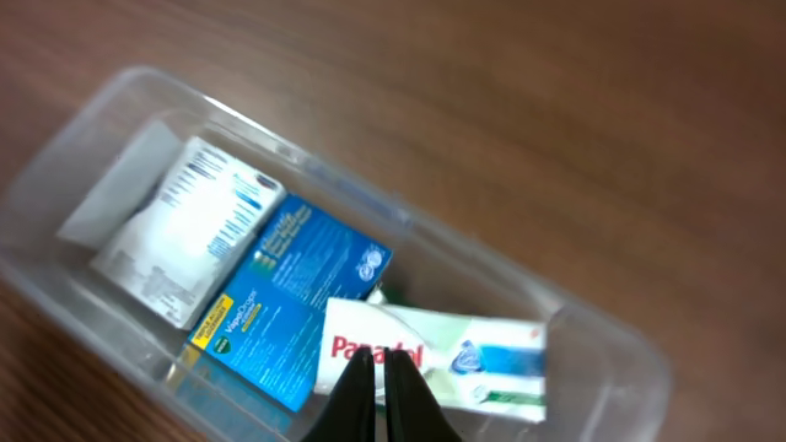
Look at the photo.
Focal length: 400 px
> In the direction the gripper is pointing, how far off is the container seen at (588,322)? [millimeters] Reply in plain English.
The forward offset of the container seen at (588,322) from the gripper's fingertips along the tool axis is 149 mm.
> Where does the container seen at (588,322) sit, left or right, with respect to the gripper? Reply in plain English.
In this image, the container seen at (588,322) sits on the gripper's right.
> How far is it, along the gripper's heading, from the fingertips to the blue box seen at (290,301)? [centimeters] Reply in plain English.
Only counting the approach direction, the blue box seen at (290,301) is forward of the fingertip plane by 12.9 cm.
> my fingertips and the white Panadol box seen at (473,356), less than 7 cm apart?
no
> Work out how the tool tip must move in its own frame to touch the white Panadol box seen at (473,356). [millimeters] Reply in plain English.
In the gripper's own frame, the offset from the fingertips to the white Panadol box seen at (473,356) is 44 mm to the right, 81 mm down and 89 mm forward.
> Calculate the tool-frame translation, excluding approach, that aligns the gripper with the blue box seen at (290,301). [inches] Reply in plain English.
To center the blue box seen at (290,301) on the tool axis, the gripper moves 2.4 in to the left and 3.0 in down.
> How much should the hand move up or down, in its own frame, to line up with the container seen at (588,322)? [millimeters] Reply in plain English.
The up/down move of the end effector in its own frame that lines it up with the container seen at (588,322) is 107 mm down.
